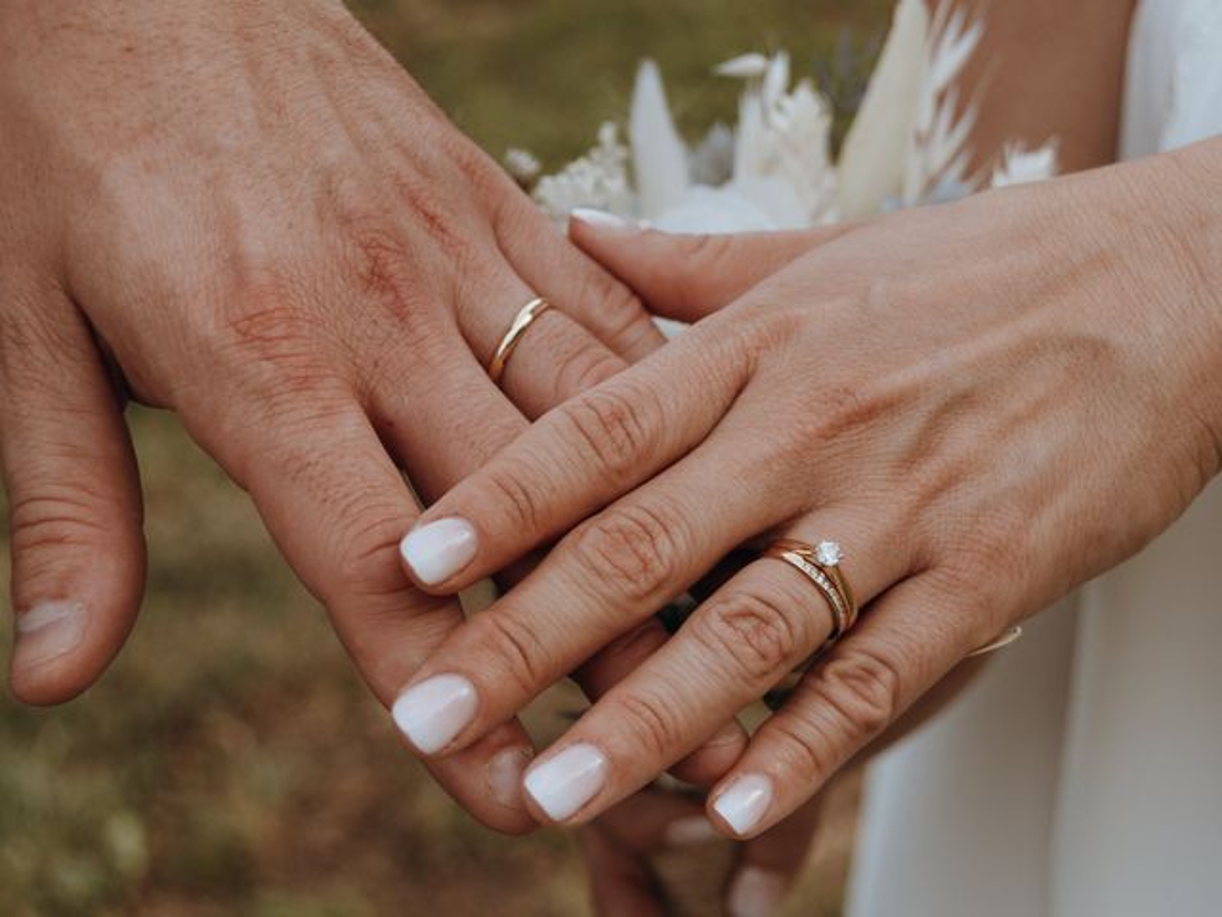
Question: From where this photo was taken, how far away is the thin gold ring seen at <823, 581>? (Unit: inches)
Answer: Looks like 16.0 inches.

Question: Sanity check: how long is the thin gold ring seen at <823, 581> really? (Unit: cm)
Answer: I make the thin gold ring seen at <823, 581> about 1.8 centimetres.

